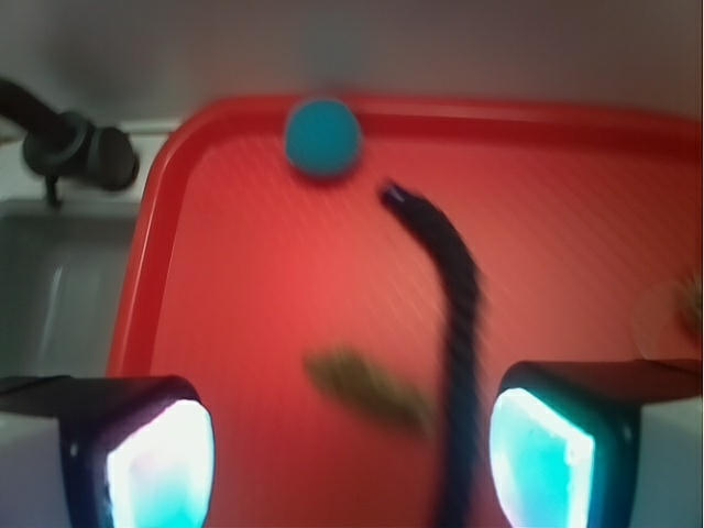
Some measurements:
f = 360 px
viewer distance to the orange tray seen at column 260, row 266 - 0.224 m
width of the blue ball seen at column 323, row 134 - 0.047 m
